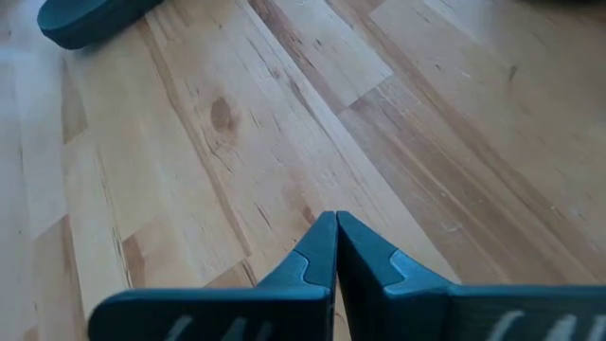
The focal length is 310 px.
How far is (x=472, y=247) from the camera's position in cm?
14.4

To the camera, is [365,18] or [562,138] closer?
[562,138]

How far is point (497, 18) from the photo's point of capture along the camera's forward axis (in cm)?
17.4

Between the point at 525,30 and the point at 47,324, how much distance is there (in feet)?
1.195

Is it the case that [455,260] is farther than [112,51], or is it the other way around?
[112,51]

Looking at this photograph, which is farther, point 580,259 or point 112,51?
point 112,51

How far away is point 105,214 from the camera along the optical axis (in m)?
0.234

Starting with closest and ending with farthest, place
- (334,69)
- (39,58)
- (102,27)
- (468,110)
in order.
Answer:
(468,110)
(334,69)
(102,27)
(39,58)

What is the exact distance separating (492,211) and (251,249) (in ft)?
0.428

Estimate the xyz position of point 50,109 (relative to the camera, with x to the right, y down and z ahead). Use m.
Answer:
(-0.259, -0.062, 0.305)

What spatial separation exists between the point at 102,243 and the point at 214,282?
0.345ft

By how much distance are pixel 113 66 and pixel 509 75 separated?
1.061 ft

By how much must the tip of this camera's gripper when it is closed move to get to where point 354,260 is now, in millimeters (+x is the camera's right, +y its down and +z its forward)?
(1, 4, -32)

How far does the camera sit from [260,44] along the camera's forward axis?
9.13 inches

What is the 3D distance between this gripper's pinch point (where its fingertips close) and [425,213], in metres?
0.068

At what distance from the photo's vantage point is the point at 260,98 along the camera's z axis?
0.216 meters

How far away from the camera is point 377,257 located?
71 millimetres

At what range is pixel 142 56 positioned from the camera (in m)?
0.279

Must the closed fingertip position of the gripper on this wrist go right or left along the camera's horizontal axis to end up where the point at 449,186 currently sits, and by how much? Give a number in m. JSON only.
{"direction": "right", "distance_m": 0.061}

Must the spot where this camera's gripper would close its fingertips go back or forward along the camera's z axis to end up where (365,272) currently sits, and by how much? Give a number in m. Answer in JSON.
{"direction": "back", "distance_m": 0.042}

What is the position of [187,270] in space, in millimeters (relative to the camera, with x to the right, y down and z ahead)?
(-77, 63, 194)

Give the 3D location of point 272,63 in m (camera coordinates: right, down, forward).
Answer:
(-0.026, -0.078, 0.222)

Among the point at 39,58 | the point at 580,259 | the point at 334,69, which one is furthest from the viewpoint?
the point at 39,58

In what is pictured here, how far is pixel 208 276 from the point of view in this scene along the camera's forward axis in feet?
0.615

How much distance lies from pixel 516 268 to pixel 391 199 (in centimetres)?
6.3

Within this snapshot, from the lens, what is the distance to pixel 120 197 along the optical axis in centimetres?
23.4

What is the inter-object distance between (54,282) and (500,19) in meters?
0.352
